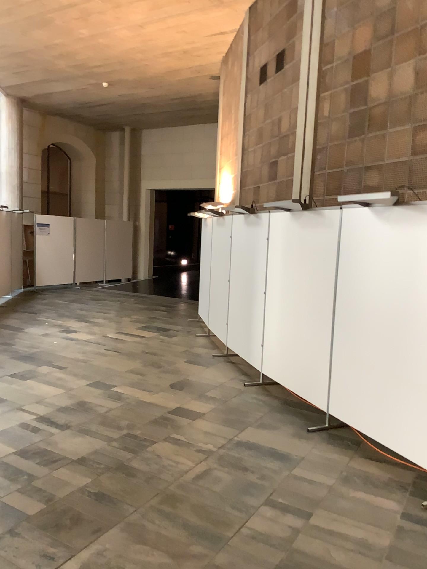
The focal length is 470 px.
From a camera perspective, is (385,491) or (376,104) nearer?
(385,491)

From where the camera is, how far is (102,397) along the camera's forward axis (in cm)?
459

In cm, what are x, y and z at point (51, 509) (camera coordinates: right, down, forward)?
(-96, 137, 280)

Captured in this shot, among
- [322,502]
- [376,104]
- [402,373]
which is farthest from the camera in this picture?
[376,104]

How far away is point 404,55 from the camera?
12.2 ft

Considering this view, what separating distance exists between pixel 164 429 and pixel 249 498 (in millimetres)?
1156

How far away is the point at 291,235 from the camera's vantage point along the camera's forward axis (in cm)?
473

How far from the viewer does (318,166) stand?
4.74 meters

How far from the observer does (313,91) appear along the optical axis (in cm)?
478

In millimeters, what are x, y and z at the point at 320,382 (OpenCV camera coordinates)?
(977, 945, 4289)

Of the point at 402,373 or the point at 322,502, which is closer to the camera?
the point at 322,502

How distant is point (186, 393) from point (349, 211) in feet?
7.94

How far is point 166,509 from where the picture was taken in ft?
9.37

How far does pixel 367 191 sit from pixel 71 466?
10.5ft

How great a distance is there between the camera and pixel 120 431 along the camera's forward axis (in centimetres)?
389

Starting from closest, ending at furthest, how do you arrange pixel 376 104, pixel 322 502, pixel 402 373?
pixel 322 502 → pixel 402 373 → pixel 376 104

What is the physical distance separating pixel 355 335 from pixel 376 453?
35.9 inches

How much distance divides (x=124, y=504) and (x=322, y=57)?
4313mm

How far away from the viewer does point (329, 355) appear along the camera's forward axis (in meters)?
4.16

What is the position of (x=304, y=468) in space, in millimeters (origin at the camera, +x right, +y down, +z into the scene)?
(664, 1376, 3406)

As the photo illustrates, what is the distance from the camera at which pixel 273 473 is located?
3.33 metres

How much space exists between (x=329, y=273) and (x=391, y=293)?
727 mm
